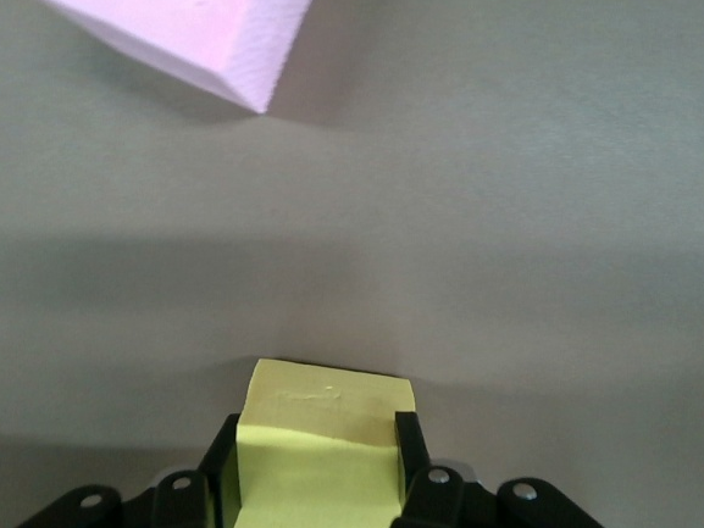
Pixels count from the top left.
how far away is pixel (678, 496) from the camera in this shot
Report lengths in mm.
It's about 206 mm away.
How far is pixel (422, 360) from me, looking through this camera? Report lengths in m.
Close to 0.199 m.
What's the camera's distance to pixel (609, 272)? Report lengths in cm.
Approximately 19.3 cm.
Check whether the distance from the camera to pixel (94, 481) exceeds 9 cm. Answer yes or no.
yes
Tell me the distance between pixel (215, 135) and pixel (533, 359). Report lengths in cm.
16.1 cm
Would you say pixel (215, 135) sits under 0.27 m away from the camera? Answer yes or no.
yes
